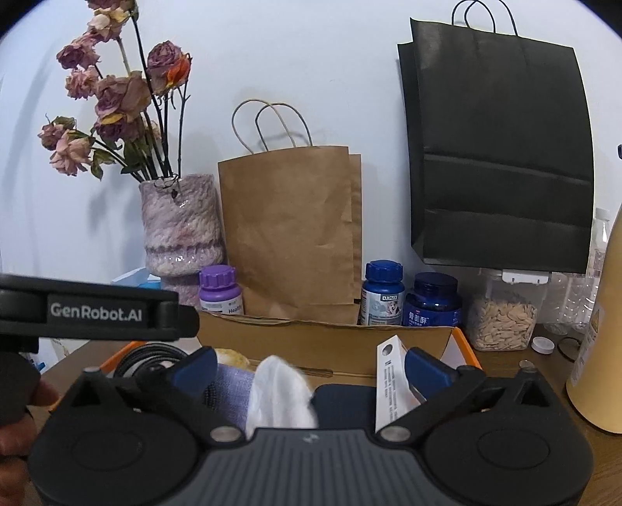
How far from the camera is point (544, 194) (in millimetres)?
253

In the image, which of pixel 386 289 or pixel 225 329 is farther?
pixel 386 289

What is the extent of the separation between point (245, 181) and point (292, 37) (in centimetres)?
26.8

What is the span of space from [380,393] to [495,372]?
0.226m

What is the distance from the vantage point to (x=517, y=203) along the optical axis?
0.875 feet

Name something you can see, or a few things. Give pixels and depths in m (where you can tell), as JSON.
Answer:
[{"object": "black paper bag", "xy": [498, 156], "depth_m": 0.260}, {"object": "crumpled white tissue", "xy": [280, 389]}, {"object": "small white carton", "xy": [391, 383], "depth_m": 0.173}]

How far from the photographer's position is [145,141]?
316 mm

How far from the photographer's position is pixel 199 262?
15.58 inches

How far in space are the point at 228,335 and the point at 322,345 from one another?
0.379ft

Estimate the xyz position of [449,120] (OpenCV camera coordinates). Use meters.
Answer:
(0.157, -0.181, 0.264)

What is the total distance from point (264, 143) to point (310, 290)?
0.784 ft

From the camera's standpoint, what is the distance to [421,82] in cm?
25.9

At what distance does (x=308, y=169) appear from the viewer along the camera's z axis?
353mm

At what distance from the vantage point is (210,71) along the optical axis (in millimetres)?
392

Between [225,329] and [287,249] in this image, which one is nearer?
[225,329]

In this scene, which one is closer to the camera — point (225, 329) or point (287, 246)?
point (225, 329)

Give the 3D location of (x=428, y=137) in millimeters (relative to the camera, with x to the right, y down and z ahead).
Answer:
(131, -159, 276)

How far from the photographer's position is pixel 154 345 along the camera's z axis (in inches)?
7.96
